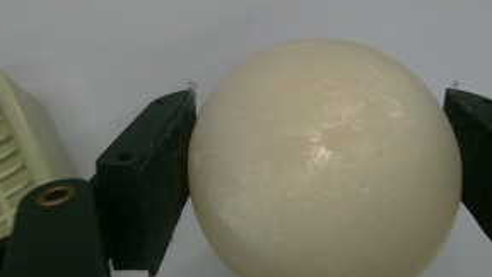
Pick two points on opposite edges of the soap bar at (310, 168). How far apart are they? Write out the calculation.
Real size ≈ 5.9 cm
Edge pixels: (190, 168), (460, 168)
Size in pixels = 460 - 190 = 270 px
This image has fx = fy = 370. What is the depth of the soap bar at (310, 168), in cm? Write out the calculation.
Distance = focal length * real size / size in pixels = 370 * 5.9 / 270 = 8.1 cm
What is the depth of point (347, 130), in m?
0.076
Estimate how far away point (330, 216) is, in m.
0.070
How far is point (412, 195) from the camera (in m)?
0.073
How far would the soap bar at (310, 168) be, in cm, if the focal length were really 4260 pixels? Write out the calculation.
Distance = focal length * real size / size in pixels = 4260 * 5.9 / 270 = 93.1 cm
